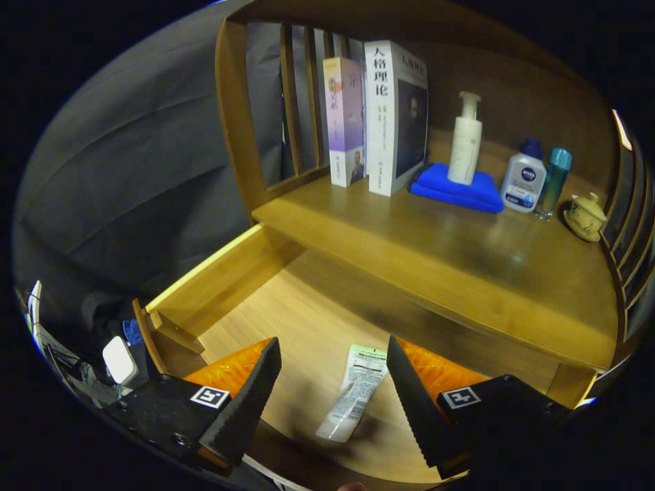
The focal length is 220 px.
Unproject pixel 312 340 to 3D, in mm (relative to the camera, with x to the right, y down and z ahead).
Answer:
(-20, 134, 252)

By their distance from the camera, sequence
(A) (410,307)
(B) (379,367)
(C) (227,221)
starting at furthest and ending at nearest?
(C) (227,221) > (A) (410,307) > (B) (379,367)

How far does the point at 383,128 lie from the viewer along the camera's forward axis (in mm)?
235

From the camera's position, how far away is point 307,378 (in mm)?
212

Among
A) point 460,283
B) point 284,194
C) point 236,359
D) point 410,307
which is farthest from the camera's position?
point 284,194

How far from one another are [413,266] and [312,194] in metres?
0.198

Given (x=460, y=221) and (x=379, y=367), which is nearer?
(x=379, y=367)

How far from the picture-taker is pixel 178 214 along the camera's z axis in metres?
0.696

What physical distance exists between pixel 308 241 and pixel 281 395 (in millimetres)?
208

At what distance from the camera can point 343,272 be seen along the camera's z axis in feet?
1.103

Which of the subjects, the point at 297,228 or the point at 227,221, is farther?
the point at 227,221

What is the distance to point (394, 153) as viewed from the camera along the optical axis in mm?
253

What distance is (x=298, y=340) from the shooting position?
10.01 inches

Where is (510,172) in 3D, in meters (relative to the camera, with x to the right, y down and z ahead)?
(0.260, -0.127, 0.223)

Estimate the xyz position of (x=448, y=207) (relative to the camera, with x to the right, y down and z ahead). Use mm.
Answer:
(161, -60, 265)

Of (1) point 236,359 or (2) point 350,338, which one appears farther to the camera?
(2) point 350,338

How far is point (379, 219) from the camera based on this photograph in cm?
25.3

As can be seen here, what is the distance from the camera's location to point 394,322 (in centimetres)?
25.8

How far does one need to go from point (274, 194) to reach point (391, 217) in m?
0.172

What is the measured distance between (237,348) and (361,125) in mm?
389

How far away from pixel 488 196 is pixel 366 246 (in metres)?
0.200

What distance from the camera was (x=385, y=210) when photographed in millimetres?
269

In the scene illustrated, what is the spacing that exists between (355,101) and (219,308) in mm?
382
